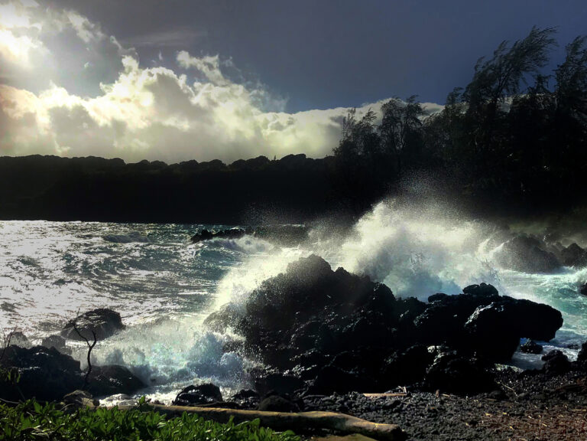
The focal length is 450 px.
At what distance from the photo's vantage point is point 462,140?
1841 inches

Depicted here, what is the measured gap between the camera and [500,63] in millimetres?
44969

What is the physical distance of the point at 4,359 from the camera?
8945 millimetres

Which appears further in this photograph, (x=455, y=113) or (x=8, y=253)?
(x=455, y=113)

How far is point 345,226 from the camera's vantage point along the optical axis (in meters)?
52.8

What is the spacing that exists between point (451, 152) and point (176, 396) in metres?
45.0

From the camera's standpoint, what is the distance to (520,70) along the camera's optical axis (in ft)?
145

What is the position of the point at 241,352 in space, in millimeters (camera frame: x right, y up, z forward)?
(-1394, -3563, 12062)

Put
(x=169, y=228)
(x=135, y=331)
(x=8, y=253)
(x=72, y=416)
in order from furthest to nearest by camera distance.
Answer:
(x=169, y=228), (x=8, y=253), (x=135, y=331), (x=72, y=416)

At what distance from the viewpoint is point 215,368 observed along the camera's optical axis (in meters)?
11.0

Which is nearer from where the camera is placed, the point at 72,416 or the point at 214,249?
the point at 72,416

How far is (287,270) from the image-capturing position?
16.1m

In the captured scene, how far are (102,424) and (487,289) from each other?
1357 cm

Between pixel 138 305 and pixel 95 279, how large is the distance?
20.8ft

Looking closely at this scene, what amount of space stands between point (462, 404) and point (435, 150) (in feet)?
174

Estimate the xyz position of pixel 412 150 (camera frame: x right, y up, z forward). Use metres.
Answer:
(15.47, 9.10, 58.09)

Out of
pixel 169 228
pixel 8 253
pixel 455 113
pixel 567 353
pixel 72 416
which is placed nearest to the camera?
pixel 72 416

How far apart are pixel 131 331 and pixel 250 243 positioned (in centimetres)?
2909

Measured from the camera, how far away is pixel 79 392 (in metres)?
7.68

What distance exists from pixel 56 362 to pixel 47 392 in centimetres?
86

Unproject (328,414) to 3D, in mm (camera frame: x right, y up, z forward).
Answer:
(446, -2484, 5723)

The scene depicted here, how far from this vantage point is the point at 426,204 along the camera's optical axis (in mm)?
50188

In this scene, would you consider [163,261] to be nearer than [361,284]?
No
